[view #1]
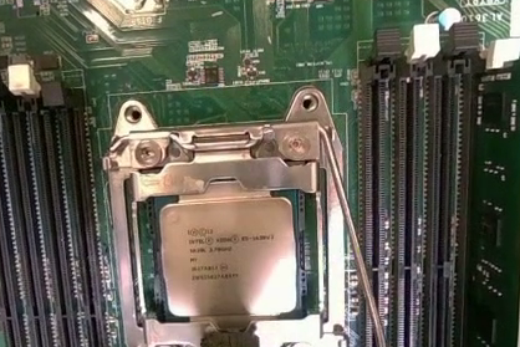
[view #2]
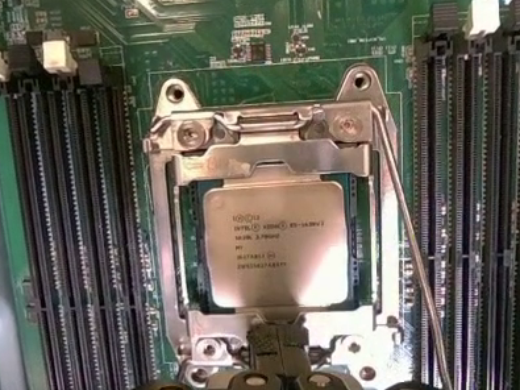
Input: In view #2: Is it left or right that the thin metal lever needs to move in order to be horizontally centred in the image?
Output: Left
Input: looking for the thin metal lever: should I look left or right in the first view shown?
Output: Right
